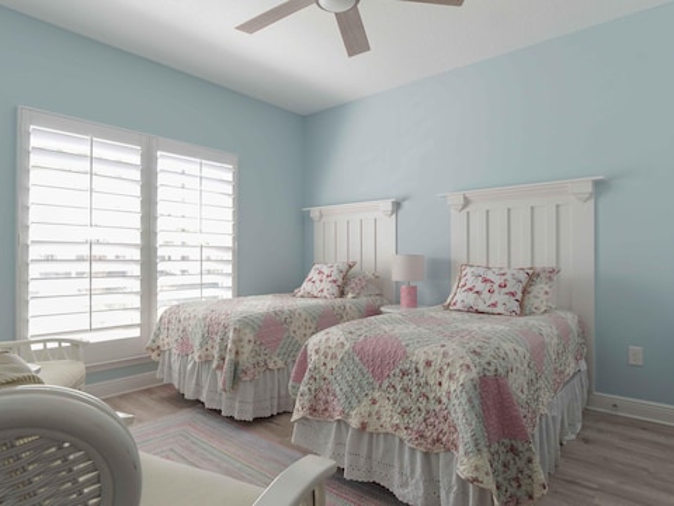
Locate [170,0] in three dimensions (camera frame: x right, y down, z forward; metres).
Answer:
(-1.11, -1.67, 2.78)

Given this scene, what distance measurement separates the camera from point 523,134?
3.57 meters

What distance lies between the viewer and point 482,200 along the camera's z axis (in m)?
3.71

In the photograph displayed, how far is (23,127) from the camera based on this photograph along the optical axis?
284 centimetres

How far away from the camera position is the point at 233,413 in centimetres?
285

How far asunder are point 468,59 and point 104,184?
3181mm

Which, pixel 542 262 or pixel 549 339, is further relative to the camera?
pixel 542 262

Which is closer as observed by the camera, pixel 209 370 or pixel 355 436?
pixel 355 436

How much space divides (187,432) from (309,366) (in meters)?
1.09

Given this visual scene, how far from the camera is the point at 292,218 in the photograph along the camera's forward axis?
495cm

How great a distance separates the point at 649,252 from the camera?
9.96 ft

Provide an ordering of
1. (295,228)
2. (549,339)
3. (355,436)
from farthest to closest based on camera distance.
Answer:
(295,228) > (549,339) > (355,436)

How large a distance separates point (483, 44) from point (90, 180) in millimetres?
3245

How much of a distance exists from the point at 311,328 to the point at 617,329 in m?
2.17

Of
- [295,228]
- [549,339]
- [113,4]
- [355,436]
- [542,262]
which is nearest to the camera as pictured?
[355,436]

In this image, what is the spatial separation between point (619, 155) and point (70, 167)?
3960mm

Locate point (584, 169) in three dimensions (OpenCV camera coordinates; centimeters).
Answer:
(182, -62, 328)

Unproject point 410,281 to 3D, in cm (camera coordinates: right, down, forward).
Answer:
(66, 26, 394)

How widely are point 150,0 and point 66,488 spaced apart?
125 inches

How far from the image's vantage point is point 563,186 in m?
3.30

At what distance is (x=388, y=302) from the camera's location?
13.9 feet

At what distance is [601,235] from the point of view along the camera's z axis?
320cm

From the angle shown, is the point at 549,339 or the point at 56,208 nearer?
the point at 549,339
